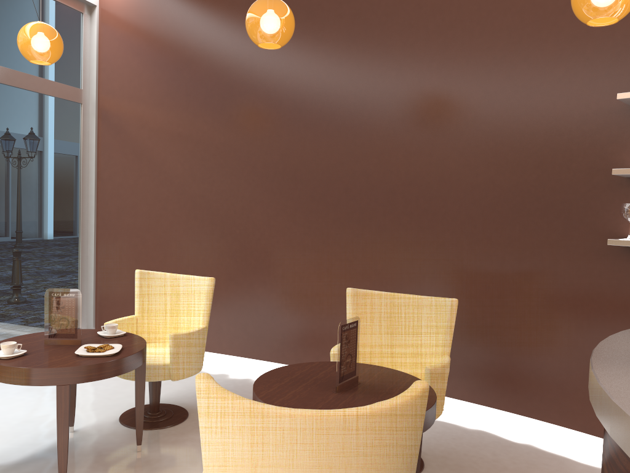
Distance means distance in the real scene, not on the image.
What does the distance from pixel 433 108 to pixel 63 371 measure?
313cm

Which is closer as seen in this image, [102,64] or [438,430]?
[438,430]

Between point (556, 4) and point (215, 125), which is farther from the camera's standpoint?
point (215, 125)

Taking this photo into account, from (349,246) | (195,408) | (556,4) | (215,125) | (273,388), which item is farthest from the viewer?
(215,125)

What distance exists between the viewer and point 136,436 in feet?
11.0

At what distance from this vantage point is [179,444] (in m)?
3.48

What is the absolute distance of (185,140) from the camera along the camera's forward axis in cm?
528

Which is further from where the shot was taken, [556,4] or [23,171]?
[23,171]

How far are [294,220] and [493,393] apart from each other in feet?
7.06

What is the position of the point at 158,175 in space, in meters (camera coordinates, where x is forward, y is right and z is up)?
(5.41, -1.55, 0.60)

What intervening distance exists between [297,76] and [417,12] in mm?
1145

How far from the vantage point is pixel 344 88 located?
4616 millimetres

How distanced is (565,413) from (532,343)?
0.50 m

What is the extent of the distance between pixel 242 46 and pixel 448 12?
1.89 meters

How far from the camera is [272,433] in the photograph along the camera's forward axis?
1.51 meters

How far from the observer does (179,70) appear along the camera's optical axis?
208 inches

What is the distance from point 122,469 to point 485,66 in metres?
3.61

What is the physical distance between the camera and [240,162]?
5.07m

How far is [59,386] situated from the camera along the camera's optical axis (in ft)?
9.18

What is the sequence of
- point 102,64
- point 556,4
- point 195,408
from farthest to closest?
1. point 102,64
2. point 195,408
3. point 556,4

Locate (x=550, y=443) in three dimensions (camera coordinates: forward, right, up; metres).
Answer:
(3.70, 1.60, -1.40)

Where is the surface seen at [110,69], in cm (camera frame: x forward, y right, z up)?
(556, -208, 170)

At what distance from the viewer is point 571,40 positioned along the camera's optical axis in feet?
12.0
